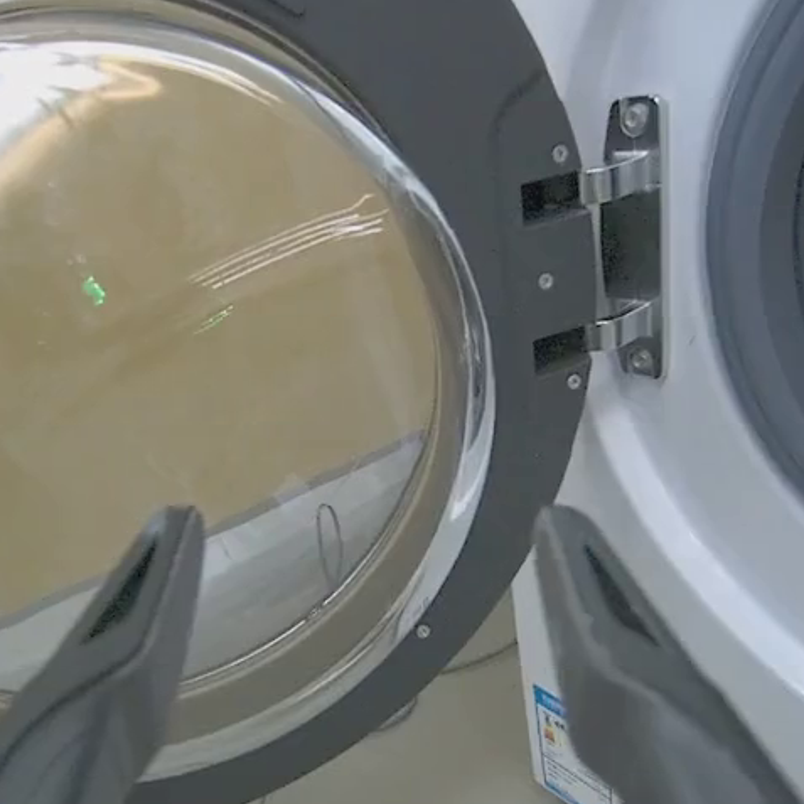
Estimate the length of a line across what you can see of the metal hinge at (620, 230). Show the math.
Real size ≈ 13.4 cm
Opposite edges: (619, 100), (622, 368)
Size in the image = sqrt((622 - 619)^2 + (368 - 100)^2) = 268 px
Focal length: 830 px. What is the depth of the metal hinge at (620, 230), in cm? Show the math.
Distance from the camera = focal length * real size / size in the image = 830 * 13.4 / 268 = 41.5 cm
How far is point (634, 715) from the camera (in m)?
0.079
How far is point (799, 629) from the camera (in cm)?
42.9
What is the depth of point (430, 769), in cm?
75.5
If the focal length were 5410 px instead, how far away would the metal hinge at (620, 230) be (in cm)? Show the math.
Distance from the camera = focal length * real size / size in the image = 5410 * 13.4 / 268 = 270.5 cm
